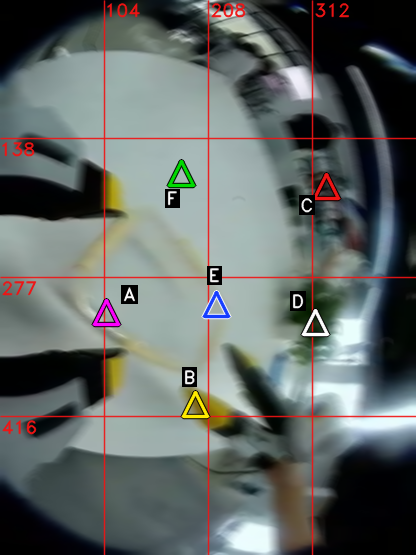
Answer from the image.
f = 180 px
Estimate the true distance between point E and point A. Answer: 211 millimeters.
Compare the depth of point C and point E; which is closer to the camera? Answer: Point E.
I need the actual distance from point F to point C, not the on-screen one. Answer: 3881 millimeters.
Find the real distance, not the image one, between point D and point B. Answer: 631 millimeters.
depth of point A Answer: 176 millimeters.
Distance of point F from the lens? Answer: 268 millimeters.
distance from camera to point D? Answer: 601 millimeters.
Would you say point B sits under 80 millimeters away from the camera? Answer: No.
